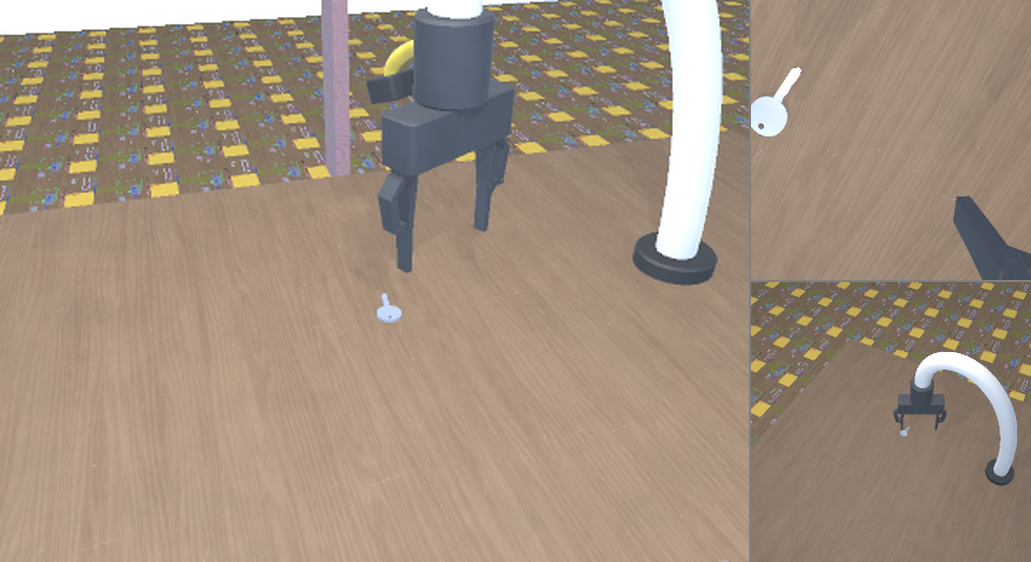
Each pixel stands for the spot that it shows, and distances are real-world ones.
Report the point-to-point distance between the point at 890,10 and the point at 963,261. about 0.200 m
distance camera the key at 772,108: about 0.198 m
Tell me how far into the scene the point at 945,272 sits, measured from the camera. about 0.259 m
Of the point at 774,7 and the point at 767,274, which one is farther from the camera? the point at 767,274
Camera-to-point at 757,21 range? about 0.184 m
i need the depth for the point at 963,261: about 0.258 m
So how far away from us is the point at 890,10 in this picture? about 0.193 m
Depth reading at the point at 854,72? about 0.202 m
